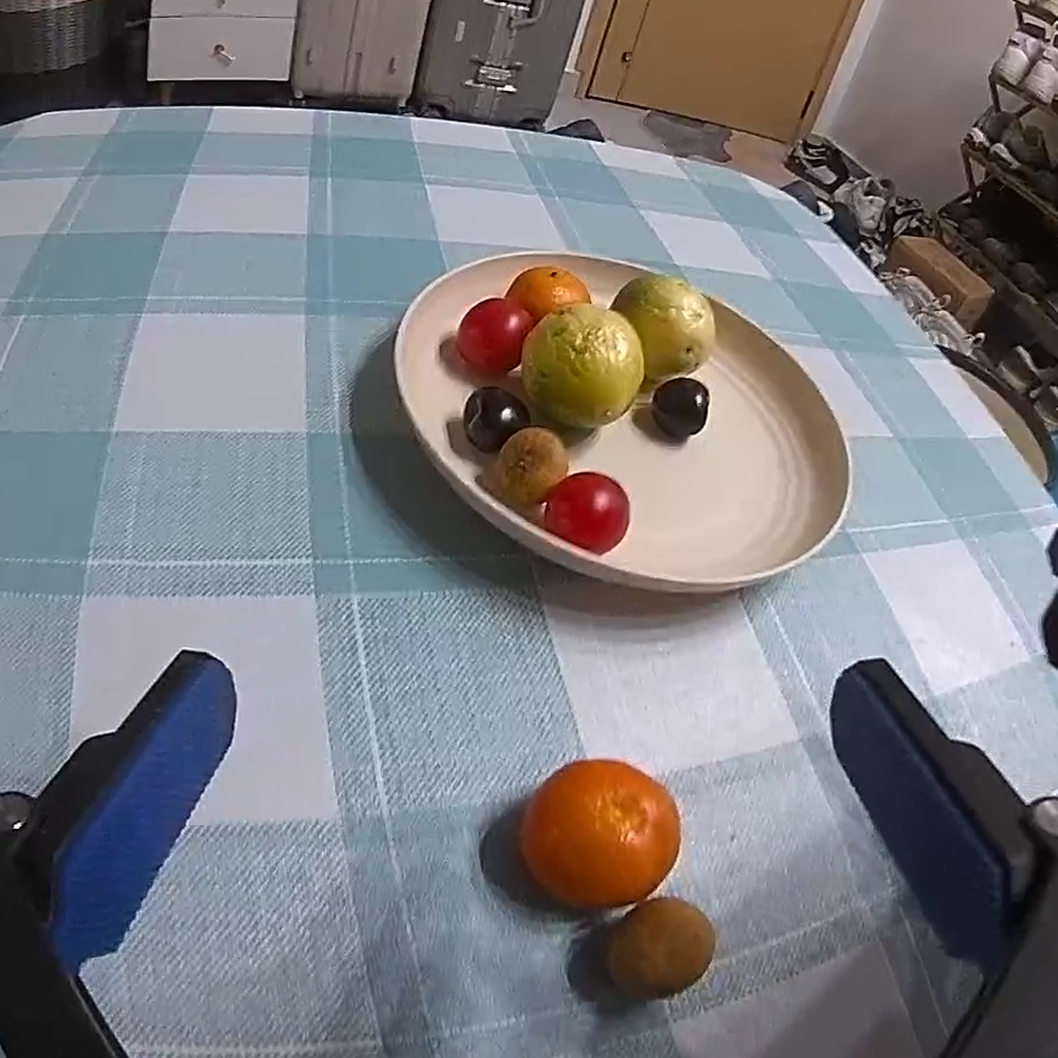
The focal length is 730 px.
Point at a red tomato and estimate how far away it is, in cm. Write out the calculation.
Location: (588, 512)
Edge pixels: (552, 490), (627, 530)
Size in pixels = √((627 − 552)² + (530 − 490)²) = 85 px
Real size ≈ 2.8 cm
Distance = focal length × real size / size in pixels = 730 × 2.8 / 85 = 24.0 cm
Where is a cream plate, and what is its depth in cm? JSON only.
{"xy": [732, 506], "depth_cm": 29.1}
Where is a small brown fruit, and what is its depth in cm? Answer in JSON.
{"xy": [660, 949], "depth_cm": 14.3}
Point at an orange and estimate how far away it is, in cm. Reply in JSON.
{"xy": [601, 832], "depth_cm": 15.7}
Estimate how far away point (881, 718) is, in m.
0.089
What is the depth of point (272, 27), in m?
1.357
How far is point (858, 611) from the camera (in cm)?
27.1
